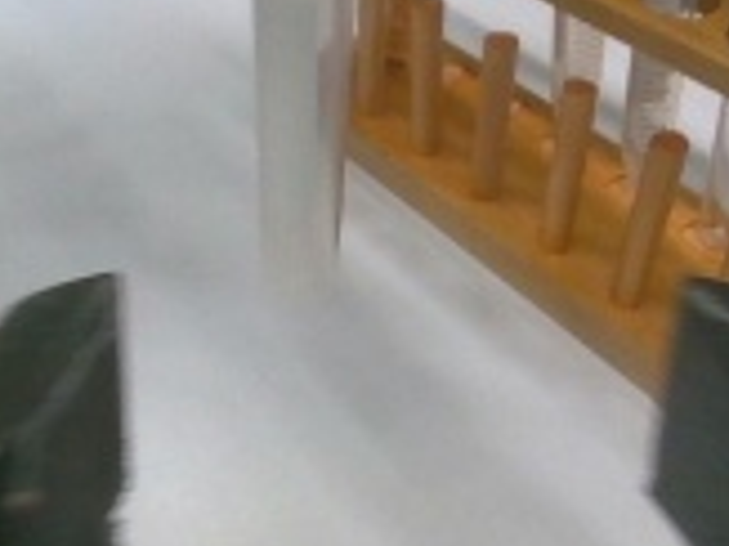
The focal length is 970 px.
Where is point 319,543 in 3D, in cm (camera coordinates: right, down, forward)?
(-1.2, 7.0, 24.8)

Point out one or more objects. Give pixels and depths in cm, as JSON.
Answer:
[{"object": "wooden tube rack", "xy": [646, 230], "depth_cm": 26.9}]

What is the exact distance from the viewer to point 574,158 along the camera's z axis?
0.282 meters

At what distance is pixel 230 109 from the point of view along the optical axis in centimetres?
38.8

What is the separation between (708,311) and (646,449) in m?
0.188

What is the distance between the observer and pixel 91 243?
12.91 inches

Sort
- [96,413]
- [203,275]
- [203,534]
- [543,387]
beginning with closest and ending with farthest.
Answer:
[96,413] → [203,534] → [543,387] → [203,275]

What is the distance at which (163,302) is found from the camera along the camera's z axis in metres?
0.309

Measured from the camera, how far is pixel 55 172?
0.356 metres

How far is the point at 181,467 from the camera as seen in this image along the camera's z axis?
26.4 cm

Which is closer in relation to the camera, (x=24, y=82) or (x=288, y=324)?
(x=288, y=324)

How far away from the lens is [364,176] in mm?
355

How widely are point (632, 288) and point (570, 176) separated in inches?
1.44

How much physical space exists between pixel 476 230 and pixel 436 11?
0.230 ft

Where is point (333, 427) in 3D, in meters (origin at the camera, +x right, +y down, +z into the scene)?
(-0.009, 0.044, 0.275)

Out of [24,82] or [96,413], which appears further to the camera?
[24,82]

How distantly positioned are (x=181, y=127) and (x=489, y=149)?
0.429ft

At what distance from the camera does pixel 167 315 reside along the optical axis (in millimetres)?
305
